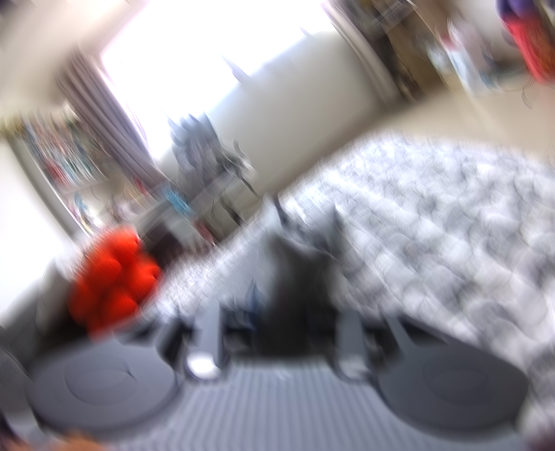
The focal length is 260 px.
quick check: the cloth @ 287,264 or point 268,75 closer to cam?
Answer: the cloth @ 287,264
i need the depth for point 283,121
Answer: 7.2 feet
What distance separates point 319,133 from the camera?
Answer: 7.3 feet
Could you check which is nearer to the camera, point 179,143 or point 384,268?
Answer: point 384,268
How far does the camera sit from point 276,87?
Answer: 6.8 feet
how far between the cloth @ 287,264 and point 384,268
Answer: 0.2 feet
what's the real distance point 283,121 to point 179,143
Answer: 3.0 feet
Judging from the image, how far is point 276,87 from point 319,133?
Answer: 1.9 feet
